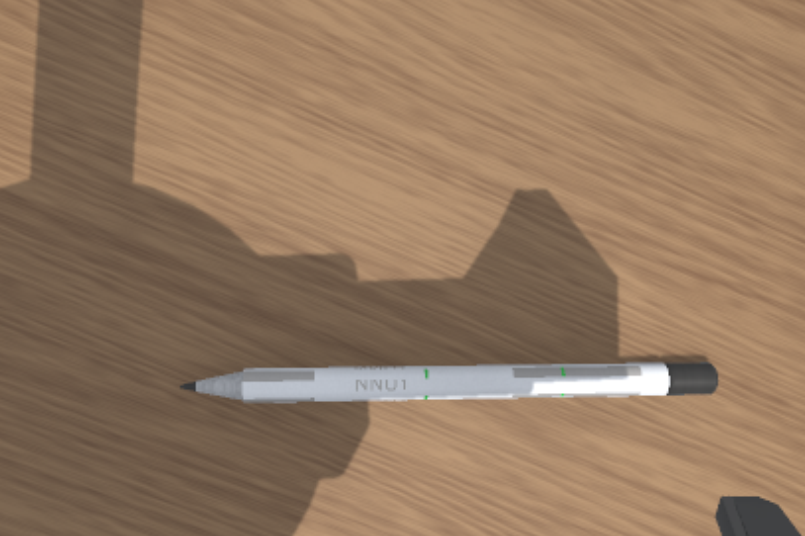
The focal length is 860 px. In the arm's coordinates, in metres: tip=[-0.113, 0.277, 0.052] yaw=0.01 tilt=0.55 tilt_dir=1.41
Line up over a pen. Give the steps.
Pen: at (461, 382)
Spot straight below the gripper: (337, 360)
Gap right in the picture ≈ 0.032 m
Gap up in the picture ≈ -0.004 m
Picture right, in the arm's axes = (cos(yaw), sin(yaw)) = (cos(0.01), sin(0.01)) = (1.000, 0.010)
Picture up, in the arm's axes = (-sin(yaw), cos(yaw)) = (-0.010, 1.000)
Move = gap right * picture right + gap up * picture up = 0.032 * (1.000, 0.010) + (-0.004) * (-0.010, 1.000) = (0.032, -0.004) m
New position = tip + move = (-0.113, 0.277) + (0.032, -0.004) = (-0.081, 0.273) m
Distance to move = sqrt(0.032^2 + (-0.004)^2) = 0.032 m
Lined up to begin with (within 0.02 m)? 0.032 >= 0.02, so no
